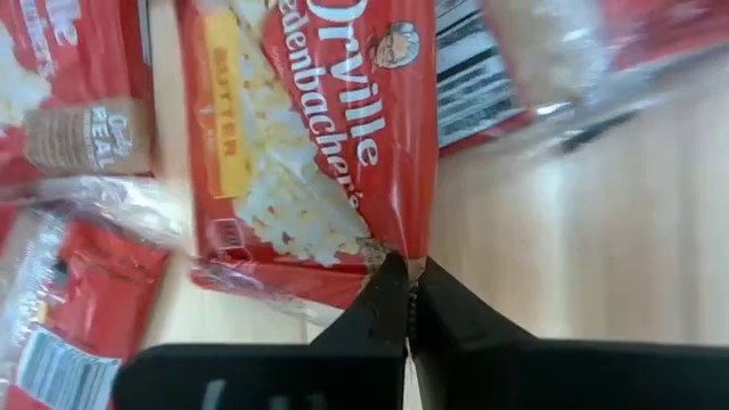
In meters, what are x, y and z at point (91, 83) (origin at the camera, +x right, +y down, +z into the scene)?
(-0.100, -0.045, 0.132)

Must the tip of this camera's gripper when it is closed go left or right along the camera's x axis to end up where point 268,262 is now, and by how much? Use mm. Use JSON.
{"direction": "left", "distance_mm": 43}

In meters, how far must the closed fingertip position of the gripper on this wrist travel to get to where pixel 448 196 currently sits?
0.031

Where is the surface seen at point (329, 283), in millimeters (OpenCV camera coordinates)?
(-12, 24, 115)

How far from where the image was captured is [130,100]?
0.131m

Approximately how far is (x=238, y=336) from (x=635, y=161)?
0.497 feet

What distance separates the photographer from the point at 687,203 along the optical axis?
0.103 m

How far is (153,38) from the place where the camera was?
137mm

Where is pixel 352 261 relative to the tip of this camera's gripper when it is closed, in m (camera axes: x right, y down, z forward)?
(-0.015, -0.002, 0.002)

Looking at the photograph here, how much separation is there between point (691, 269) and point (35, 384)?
24.4 cm

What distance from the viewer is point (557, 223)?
0.115m

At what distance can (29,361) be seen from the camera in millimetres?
154

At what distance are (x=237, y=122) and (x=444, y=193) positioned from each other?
7.1 cm

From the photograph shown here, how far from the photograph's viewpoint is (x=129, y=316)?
15.0 centimetres

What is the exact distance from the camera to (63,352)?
0.152 metres

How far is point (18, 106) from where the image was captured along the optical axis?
13.6 centimetres

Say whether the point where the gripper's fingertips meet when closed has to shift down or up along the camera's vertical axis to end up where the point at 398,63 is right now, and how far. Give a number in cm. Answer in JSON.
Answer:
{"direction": "up", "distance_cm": 5.6}

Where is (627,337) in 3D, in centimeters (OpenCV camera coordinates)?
(7.8, 4.0, 11.0)

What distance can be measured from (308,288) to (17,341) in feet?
0.457

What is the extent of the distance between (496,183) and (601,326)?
0.054m

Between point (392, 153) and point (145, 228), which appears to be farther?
point (145, 228)

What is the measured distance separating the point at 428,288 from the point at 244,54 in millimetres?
89

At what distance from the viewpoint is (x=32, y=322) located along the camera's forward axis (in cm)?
15.4
